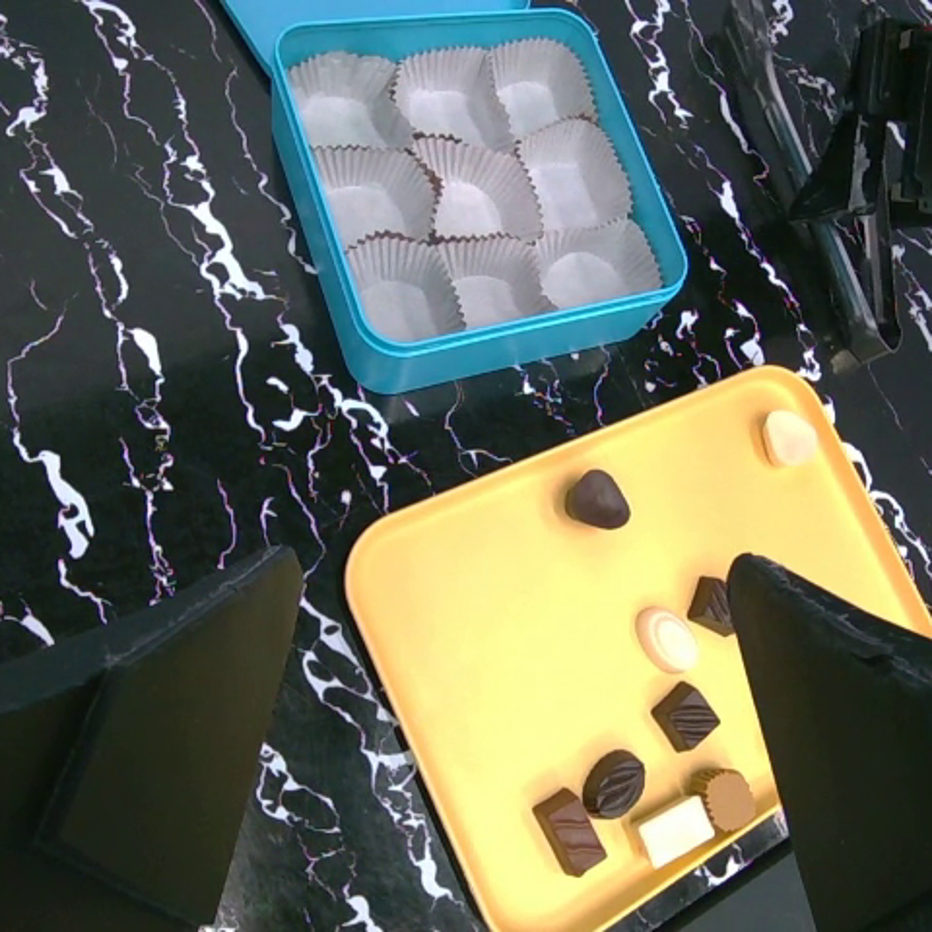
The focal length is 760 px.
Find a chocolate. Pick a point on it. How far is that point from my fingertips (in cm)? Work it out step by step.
Where the fingertips would meet: at (513, 571), depth ≈ 14.9 cm
Chocolate: at (562, 814), depth ≈ 35.7 cm
Forward = object depth - fingertip depth = 35.7 - 14.9 = 20.8 cm
Right of the fingertips ≈ 2.0 cm
Down from the fingertips ≈ 14.3 cm
Distance = √(forward² + right² + down²) = √(20.8² + 2.0² + 14.3²) = 25.3 cm
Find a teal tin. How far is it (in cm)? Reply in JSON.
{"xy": [527, 338], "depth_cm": 39.1}
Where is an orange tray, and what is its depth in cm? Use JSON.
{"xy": [496, 606], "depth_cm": 38.6}
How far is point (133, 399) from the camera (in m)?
0.364
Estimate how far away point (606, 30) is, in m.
0.513
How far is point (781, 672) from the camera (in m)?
0.122
